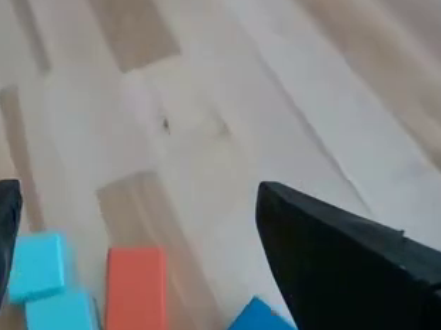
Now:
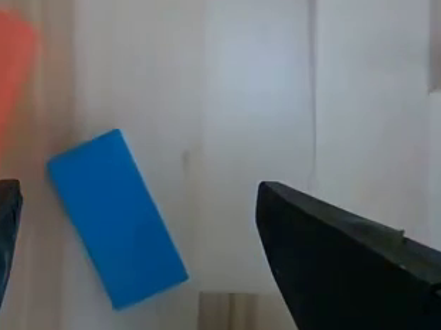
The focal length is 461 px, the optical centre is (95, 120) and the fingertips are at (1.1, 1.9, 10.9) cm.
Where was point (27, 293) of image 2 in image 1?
out of view
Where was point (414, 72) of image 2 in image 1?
[433, 177]
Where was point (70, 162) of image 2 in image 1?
out of view
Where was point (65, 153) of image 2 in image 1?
out of view
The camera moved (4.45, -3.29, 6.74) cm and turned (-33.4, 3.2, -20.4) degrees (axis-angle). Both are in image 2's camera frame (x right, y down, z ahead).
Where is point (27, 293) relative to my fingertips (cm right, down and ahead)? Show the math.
Same point in image 1: out of view, so can't triangulate
Estimated depth ~ 18.1 cm
Right of the camera = (x - centre x) * depth / focal length = (27 - 95) * 18.1 / 461 = -2.7 cm
Down from the camera = (y - centre y) * depth / focal length = (293 - 120) * 18.1 / 461 = 6.8 cm
From the fingertips = (right, down, depth) - fingertips = (-2.7, 6.8, 18.1) - (1.1, 1.9, 10.9) = (-3.8, 4.9, 7.2) cm
Would the fingertips close on that exact spot? no
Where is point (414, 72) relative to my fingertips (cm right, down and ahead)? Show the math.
Same point in image 1: (433, 177)
Lens distortion: too large to triangulate
Estimated depth ~ 17.7 cm
Right of the camera ~ 12.4 cm
Down from the camera ~ -1.8 cm
From the fingertips = (right, down, depth) - fingertips = (12.4, -1.8, 17.7) - (1.1, 1.9, 10.9) = (11.3, -3.7, 6.8) cm
Would the fingertips close on that exact spot? no
